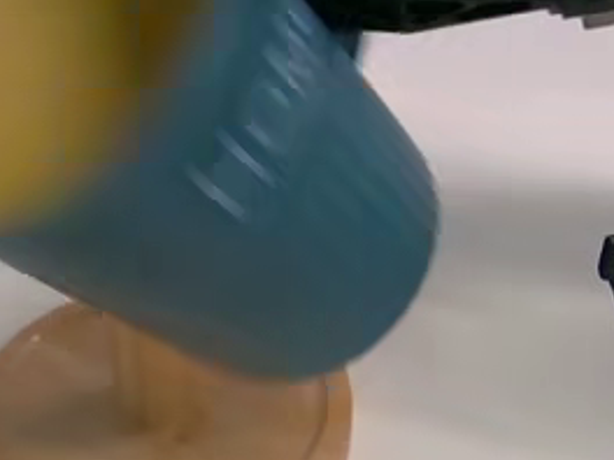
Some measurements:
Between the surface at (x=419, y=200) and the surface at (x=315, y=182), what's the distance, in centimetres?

3.3 centimetres

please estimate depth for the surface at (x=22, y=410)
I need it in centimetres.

27.4 centimetres

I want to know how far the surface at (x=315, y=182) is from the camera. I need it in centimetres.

16.3 centimetres

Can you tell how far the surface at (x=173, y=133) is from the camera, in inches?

5.6 inches

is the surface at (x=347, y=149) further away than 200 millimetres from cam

no

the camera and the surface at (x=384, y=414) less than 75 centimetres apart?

yes

